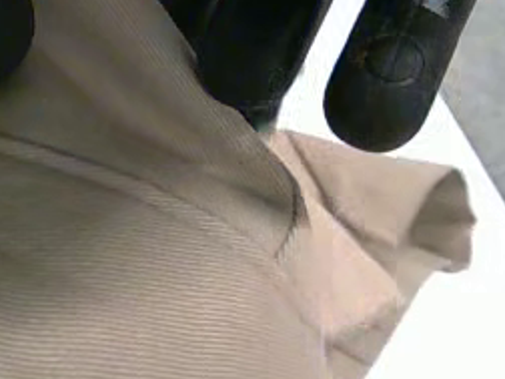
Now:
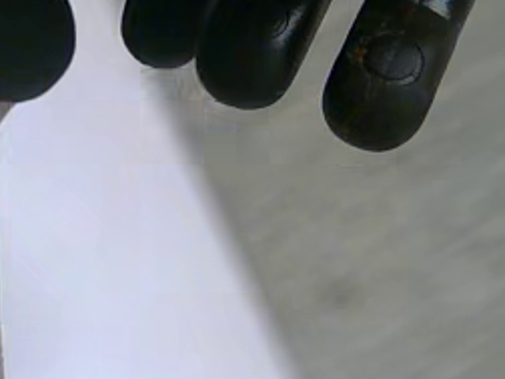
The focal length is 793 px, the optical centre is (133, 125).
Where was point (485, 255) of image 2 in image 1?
out of view
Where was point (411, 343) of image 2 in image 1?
out of view
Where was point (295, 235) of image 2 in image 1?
out of view
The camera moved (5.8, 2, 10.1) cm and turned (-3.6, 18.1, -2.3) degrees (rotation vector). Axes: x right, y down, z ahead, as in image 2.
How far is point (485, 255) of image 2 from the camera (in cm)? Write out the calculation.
Match in image 1: out of view, so can't triangulate
Depth by eye ~ 59.6 cm
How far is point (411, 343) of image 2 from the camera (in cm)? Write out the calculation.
Match in image 1: out of view, so can't triangulate
Depth by eye ~ 62.1 cm
